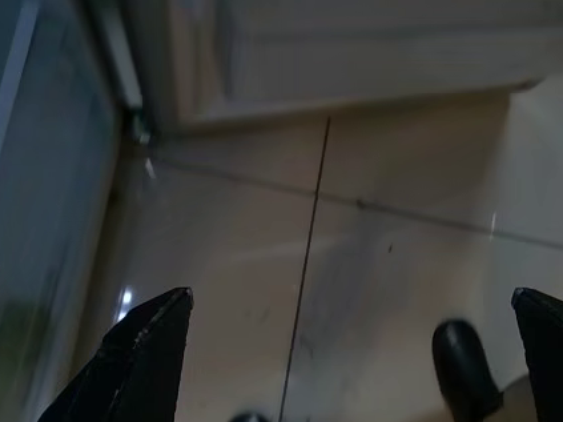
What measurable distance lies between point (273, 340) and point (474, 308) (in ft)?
0.890

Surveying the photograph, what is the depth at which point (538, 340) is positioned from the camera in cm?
9.6

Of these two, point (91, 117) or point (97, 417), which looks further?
point (91, 117)

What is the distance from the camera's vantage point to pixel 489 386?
24.30 inches

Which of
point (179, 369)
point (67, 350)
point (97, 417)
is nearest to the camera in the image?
point (97, 417)

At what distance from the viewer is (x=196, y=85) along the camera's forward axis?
1.532 ft

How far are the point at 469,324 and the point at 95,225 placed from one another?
47.1 centimetres

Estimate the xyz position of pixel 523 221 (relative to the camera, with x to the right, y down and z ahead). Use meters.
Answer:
(0.339, 0.015, 0.727)

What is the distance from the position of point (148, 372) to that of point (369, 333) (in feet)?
2.002

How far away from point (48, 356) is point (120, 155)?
0.257 m

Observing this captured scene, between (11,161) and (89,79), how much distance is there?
0.488 ft

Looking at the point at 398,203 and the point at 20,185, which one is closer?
the point at 20,185

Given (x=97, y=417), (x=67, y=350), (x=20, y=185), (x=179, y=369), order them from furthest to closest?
(x=67, y=350) > (x=20, y=185) > (x=179, y=369) > (x=97, y=417)

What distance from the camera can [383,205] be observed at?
70.4 cm

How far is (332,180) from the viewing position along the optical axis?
0.700 m

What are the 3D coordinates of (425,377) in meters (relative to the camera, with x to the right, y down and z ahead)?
(0.185, 0.214, 0.666)

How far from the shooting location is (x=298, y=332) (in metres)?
0.656

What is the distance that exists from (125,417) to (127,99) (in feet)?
1.778

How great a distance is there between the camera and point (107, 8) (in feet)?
1.357

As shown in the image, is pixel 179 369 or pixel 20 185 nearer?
pixel 179 369

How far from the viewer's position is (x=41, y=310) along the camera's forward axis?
0.464 meters

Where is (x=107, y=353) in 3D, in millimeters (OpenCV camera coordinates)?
(-27, 22, 84)

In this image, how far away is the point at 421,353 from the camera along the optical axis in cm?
67.1
